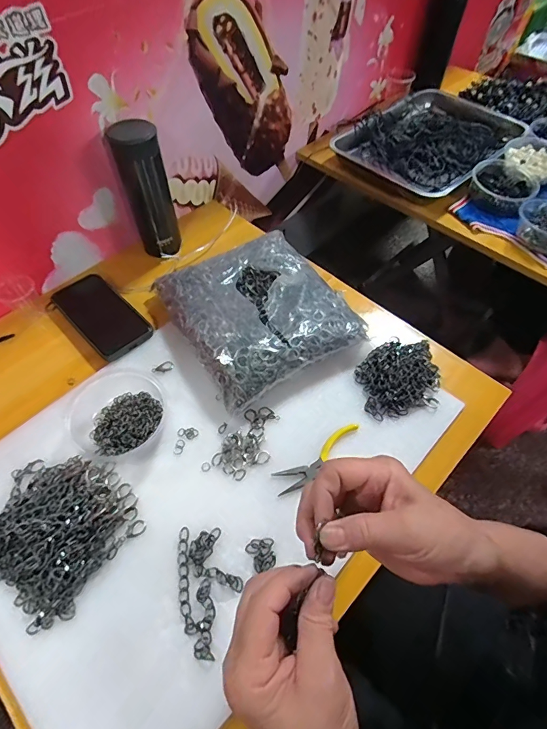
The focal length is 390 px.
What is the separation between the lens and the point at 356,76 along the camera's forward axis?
836mm

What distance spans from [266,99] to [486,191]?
424 mm

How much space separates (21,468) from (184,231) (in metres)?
0.472

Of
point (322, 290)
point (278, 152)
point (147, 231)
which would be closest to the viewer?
point (322, 290)

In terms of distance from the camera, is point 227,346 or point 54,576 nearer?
point 54,576

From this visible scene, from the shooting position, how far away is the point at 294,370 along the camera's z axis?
0.501 m

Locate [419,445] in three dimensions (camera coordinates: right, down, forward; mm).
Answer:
(180, 100, 485)

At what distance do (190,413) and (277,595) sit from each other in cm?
28.3

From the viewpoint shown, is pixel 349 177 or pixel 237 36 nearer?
pixel 237 36

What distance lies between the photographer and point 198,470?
0.459 m

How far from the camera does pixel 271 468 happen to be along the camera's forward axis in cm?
46.1

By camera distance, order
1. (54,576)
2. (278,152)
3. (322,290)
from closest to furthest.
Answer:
(54,576), (322,290), (278,152)

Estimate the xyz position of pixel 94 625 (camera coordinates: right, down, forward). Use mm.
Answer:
(-170, 248, 374)

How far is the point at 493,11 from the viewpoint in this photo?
99.5 centimetres

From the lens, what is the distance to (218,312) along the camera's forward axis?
0.543 metres

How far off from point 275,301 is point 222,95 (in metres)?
0.386

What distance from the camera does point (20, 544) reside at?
15.45 inches

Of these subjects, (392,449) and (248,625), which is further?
(392,449)

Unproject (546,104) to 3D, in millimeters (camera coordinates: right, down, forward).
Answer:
(549, -524, 792)

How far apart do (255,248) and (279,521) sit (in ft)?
1.324

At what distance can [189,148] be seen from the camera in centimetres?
66.7

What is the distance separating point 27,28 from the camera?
434 millimetres

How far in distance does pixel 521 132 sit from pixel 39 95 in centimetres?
84.7
